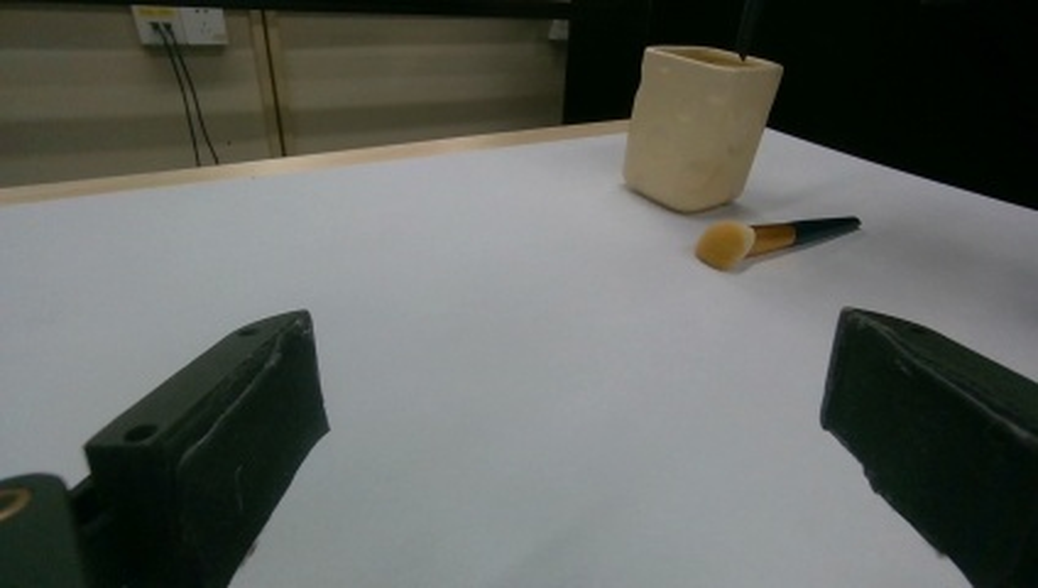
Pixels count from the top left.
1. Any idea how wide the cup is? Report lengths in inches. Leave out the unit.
3.9
